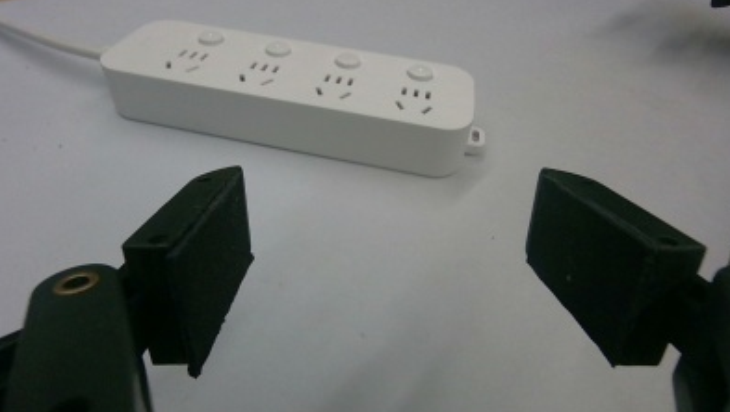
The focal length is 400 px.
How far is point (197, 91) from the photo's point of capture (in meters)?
0.208

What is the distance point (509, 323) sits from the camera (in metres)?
0.157

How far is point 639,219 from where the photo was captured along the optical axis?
80 millimetres

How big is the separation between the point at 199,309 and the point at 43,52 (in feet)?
1.003

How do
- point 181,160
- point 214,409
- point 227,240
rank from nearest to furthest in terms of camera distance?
1. point 227,240
2. point 214,409
3. point 181,160

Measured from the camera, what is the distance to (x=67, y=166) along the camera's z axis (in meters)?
0.202

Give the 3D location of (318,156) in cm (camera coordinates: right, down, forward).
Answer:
(-2.5, -2.7, 22.1)

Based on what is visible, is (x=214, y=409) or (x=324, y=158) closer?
(x=214, y=409)

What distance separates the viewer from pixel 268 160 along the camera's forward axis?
0.216m

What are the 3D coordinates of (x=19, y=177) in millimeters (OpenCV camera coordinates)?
(-169, -14, 194)

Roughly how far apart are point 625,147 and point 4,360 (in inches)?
11.56

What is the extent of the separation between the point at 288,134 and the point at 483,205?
0.108 m

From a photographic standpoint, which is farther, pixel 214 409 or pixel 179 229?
pixel 214 409

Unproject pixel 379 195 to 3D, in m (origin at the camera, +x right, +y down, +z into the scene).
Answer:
(0.007, -0.005, 0.204)

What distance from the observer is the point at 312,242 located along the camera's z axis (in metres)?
0.179

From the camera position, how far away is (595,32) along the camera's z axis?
383mm

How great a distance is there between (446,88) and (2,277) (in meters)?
0.219

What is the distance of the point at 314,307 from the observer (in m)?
0.156

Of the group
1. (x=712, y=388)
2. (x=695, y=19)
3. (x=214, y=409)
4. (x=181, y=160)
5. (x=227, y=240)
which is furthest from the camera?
(x=695, y=19)

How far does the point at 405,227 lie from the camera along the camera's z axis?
190 mm

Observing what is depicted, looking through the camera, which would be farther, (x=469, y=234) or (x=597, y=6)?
(x=597, y=6)

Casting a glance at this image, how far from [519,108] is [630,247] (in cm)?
21.7

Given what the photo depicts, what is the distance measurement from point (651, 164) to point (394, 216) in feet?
0.542
